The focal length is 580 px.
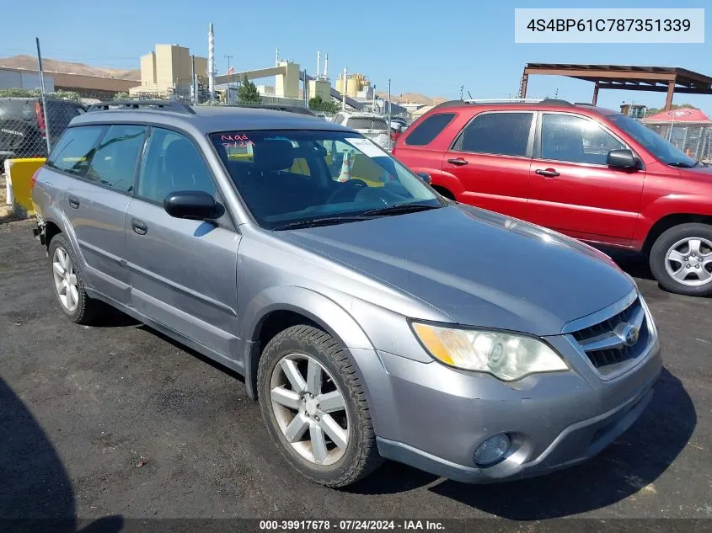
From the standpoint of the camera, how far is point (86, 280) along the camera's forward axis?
4336 mm

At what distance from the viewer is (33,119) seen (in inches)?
543

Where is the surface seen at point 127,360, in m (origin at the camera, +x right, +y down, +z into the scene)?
(-1.61, 0.67, 4.08)

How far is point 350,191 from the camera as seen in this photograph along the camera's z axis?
3527 mm

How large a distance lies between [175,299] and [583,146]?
4751 mm

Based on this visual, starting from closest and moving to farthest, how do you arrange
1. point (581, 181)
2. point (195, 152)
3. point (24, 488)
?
point (24, 488)
point (195, 152)
point (581, 181)

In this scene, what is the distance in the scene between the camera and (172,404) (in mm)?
3488

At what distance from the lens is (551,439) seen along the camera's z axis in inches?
87.4

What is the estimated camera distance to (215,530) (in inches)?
96.0

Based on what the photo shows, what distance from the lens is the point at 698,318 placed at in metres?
5.12

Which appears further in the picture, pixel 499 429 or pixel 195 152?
pixel 195 152

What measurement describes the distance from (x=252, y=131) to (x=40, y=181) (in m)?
2.43

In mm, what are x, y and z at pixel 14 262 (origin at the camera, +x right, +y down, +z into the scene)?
(-3911, -48, 6613)

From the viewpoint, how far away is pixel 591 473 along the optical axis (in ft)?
9.31

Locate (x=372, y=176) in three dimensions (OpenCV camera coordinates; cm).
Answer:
(11, -60, 386)

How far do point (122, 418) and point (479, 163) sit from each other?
4826 mm

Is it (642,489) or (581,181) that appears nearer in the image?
(642,489)

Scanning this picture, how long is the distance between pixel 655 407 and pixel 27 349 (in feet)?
14.1

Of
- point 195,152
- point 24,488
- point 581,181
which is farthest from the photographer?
point 581,181

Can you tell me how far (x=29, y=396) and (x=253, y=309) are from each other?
1782 mm

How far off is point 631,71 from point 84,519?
19522 millimetres

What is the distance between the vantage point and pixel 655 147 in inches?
242

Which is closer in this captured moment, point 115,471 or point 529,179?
point 115,471
